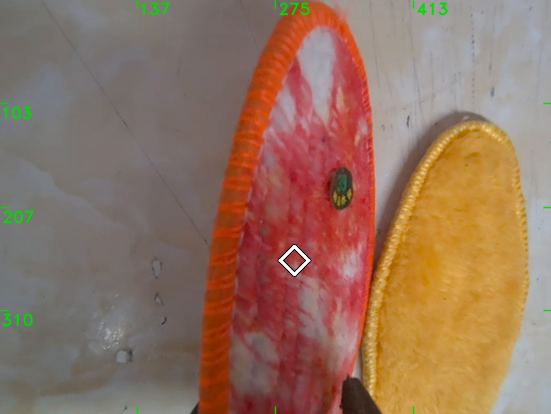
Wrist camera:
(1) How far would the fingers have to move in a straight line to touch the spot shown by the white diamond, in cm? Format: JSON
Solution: {"result_cm": 4.6}
